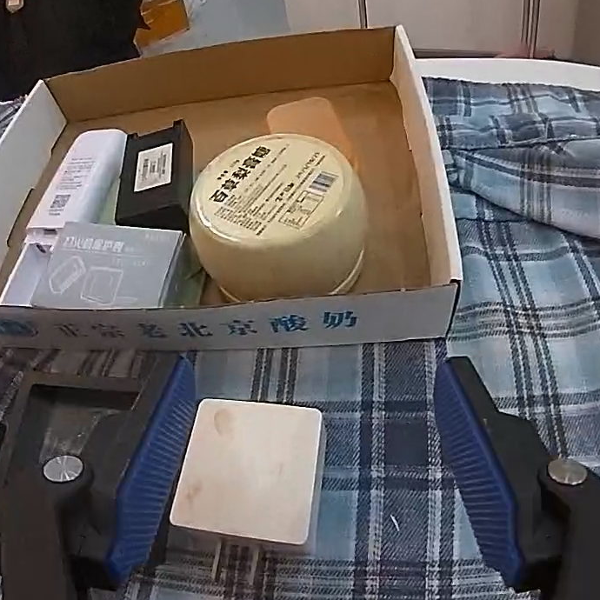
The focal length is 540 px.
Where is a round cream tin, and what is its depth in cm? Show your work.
Position in the image: (282, 214)
Opposite edges: (190, 223), (366, 207)
Apparent size = sqrt((366 - 190)**2 + (223 - 207)**2) = 177 px
Actual size ~ 6.8 cm
Depth = focal length * actual size / apparent size = 540 * 6.8 / 177 = 20.7 cm
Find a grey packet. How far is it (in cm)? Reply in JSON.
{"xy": [108, 270], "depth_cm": 21.9}
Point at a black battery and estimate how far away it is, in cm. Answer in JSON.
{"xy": [156, 170], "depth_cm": 25.4}
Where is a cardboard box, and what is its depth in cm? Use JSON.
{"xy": [434, 170], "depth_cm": 21.3}
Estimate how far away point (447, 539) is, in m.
0.153
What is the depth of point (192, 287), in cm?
22.8
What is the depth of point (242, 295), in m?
0.205
